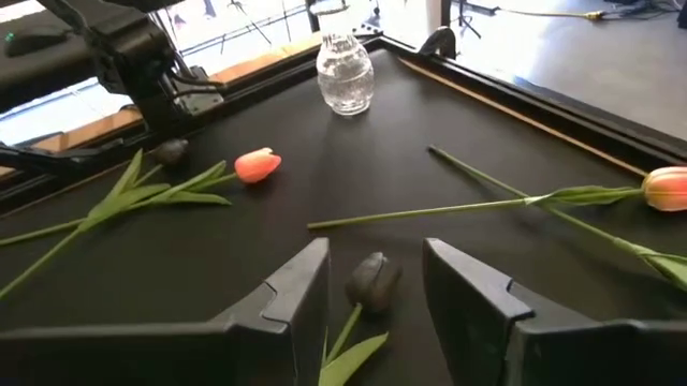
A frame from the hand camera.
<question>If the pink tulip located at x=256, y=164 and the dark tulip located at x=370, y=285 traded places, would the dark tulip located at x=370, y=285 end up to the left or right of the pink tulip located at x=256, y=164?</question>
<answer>Left</answer>
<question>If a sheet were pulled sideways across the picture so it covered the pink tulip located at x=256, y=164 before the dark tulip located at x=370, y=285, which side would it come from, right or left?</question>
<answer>Left</answer>
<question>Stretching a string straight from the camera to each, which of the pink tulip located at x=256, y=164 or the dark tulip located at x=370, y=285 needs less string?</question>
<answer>The dark tulip</answer>
